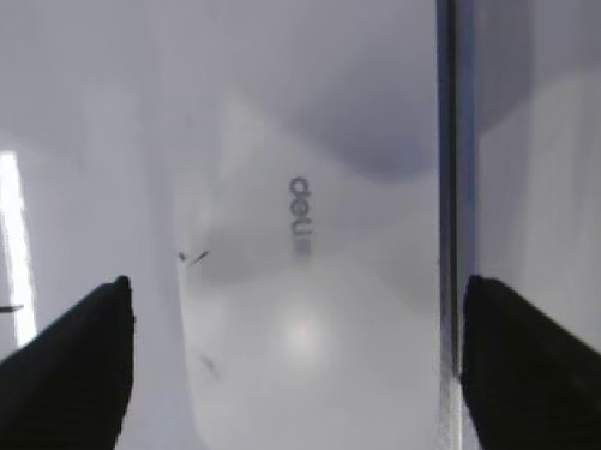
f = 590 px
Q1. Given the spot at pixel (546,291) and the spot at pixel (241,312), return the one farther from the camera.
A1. The spot at pixel (546,291)

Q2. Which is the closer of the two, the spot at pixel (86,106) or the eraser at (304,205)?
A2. The eraser at (304,205)

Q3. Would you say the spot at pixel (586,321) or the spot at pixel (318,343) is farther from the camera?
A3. The spot at pixel (586,321)

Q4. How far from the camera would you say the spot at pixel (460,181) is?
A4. 15.6 centimeters

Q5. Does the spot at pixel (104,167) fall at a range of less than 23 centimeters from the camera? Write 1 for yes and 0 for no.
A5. 1

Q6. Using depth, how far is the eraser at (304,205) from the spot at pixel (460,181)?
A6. 4.7 centimeters

